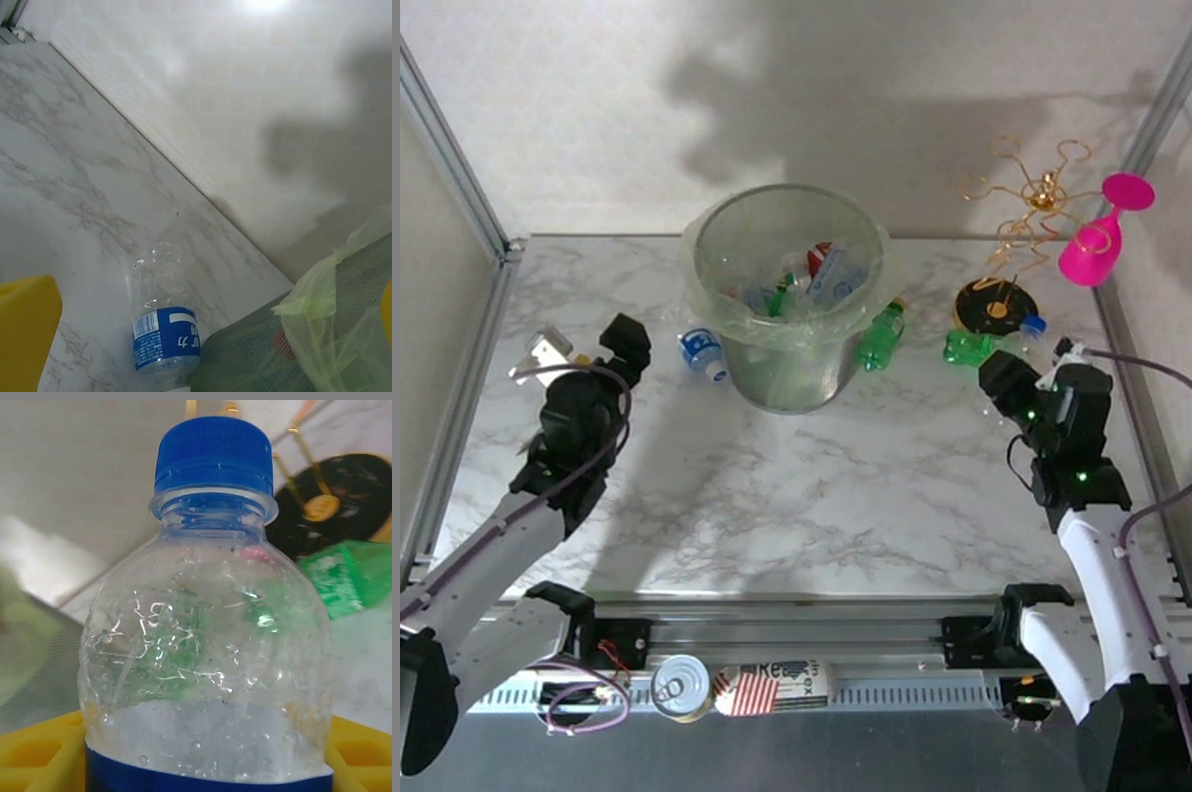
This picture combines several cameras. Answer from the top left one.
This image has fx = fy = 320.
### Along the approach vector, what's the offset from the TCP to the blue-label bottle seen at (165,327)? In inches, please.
4.9 in

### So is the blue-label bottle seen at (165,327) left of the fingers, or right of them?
left

